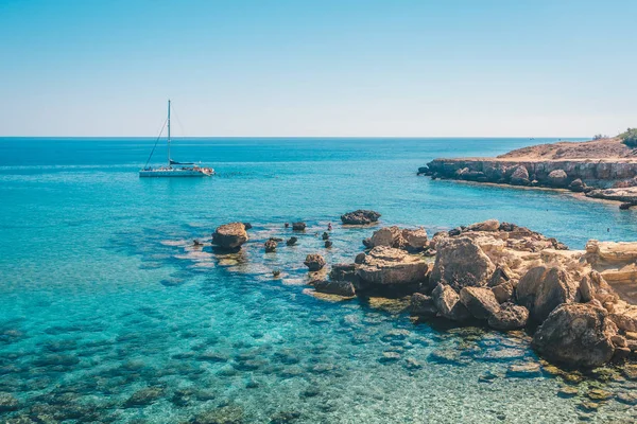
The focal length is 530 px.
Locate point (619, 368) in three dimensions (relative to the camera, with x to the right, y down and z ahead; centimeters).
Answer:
(1453, 756, 2570)

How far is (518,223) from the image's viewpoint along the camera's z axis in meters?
65.3

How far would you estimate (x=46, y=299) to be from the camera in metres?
36.2

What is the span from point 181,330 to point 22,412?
33.4 ft

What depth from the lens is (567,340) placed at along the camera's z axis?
26.5 meters

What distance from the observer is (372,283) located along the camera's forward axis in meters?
37.6

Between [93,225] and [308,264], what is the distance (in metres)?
34.1

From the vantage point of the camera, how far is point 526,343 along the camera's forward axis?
28641 mm

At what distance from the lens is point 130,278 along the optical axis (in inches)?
1634

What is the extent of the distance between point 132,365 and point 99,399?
3.31m

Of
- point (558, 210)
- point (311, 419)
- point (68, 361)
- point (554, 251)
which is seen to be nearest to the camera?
point (311, 419)

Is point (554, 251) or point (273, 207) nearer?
point (554, 251)

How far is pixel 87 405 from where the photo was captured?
22.6 meters

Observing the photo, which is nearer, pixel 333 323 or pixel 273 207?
pixel 333 323

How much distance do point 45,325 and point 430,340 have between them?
22481 mm

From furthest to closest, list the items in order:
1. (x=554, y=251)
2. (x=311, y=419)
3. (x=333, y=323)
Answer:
(x=554, y=251) > (x=333, y=323) > (x=311, y=419)

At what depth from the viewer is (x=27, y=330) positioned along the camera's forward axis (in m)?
30.8

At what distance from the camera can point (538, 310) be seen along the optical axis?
30.8 meters

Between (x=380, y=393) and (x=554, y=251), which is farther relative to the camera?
(x=554, y=251)

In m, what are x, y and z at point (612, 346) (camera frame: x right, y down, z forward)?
(14.52, 6.64, 26.33)

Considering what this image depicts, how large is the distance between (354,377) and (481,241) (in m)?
20.2

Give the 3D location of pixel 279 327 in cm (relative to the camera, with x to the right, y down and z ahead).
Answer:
(-230, 684, 3159)

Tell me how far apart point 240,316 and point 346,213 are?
3660cm
